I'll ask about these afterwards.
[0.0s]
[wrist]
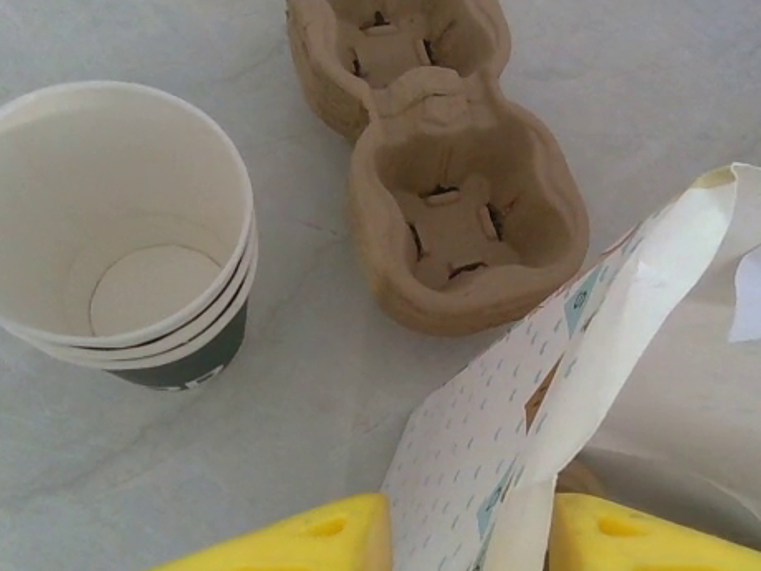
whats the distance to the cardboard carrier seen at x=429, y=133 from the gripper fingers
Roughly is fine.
24 cm
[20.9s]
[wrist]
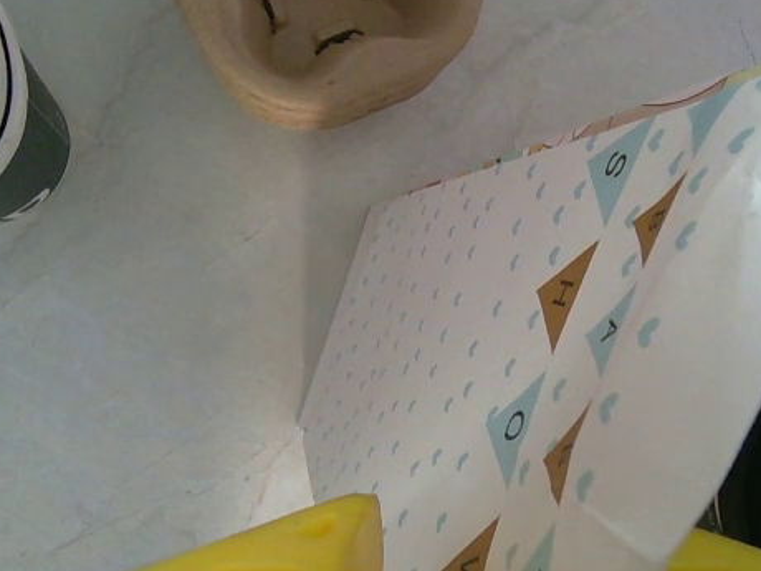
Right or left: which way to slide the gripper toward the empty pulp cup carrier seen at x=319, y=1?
Left
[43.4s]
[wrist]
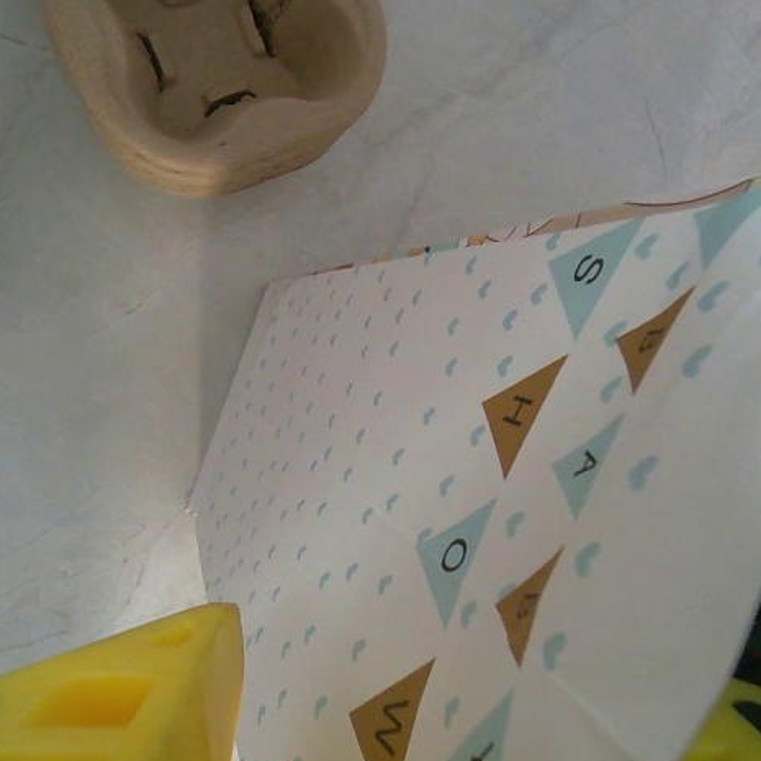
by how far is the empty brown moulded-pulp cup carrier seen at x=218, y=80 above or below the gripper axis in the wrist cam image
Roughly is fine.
7 cm up
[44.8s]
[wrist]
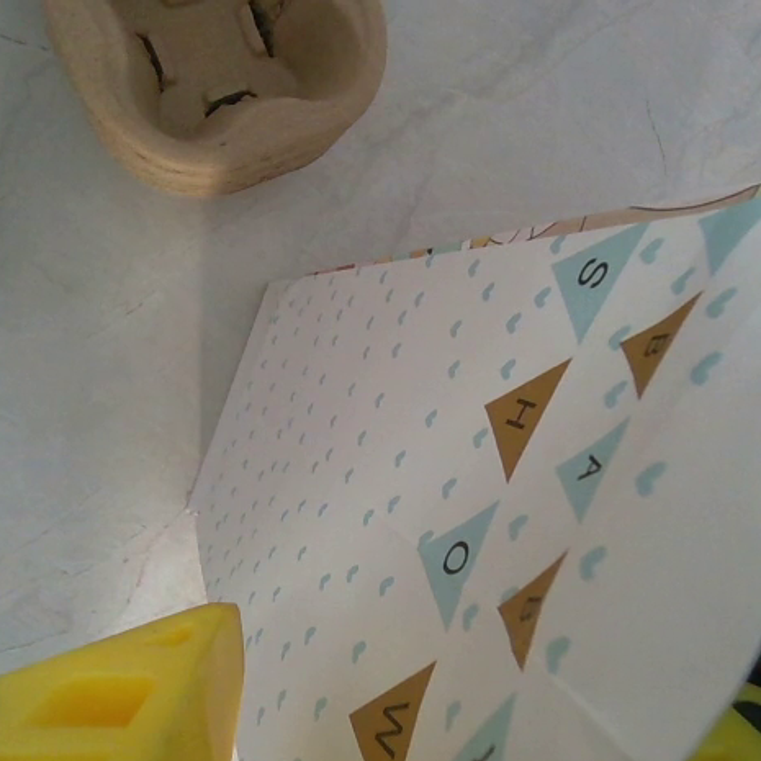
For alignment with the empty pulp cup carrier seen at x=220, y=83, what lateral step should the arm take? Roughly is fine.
5 cm left
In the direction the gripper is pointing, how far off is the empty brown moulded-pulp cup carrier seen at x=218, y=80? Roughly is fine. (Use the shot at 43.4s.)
21 cm
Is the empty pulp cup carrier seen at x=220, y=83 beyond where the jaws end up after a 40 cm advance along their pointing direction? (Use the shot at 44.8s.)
No
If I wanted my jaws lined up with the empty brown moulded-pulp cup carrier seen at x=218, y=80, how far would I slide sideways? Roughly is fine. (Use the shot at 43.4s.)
5 cm left
